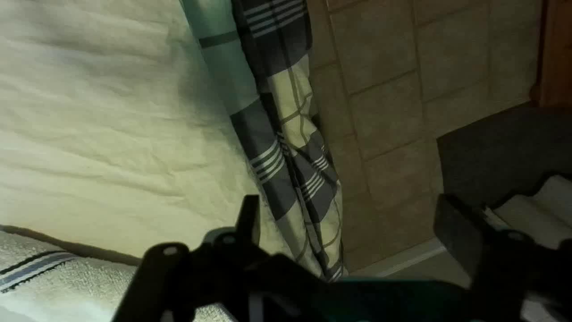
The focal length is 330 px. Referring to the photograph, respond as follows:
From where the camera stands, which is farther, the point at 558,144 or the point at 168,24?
the point at 558,144

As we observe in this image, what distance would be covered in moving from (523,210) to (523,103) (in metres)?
0.524

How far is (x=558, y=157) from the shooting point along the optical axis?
1.624 metres

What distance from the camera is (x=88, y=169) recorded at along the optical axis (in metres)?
0.250

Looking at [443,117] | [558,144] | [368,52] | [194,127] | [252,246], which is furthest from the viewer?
[558,144]

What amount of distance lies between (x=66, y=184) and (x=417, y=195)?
1.529m

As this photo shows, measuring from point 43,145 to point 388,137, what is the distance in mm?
1284

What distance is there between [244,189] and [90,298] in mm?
156

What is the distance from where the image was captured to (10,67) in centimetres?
21.4

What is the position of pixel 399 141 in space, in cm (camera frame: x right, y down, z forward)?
(47.2, -9.0, 139.2)

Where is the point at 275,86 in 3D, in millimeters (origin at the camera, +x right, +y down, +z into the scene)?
(-19, -117, 507)

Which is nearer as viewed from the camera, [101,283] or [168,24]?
[168,24]

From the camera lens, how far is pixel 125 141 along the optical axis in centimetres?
25.0

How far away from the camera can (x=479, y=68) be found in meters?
1.308

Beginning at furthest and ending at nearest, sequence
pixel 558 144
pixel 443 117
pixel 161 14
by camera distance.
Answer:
pixel 558 144
pixel 443 117
pixel 161 14

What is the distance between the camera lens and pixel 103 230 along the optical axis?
0.889ft

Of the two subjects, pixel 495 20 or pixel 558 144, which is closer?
pixel 495 20

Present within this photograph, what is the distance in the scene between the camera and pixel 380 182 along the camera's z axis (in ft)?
4.826

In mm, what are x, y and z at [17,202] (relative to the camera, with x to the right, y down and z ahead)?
(-206, 30, 250)

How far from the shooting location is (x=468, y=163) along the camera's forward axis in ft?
5.025

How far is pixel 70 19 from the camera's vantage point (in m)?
0.213

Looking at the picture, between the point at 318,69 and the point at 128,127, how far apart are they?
3.286 feet

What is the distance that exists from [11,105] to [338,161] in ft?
3.984
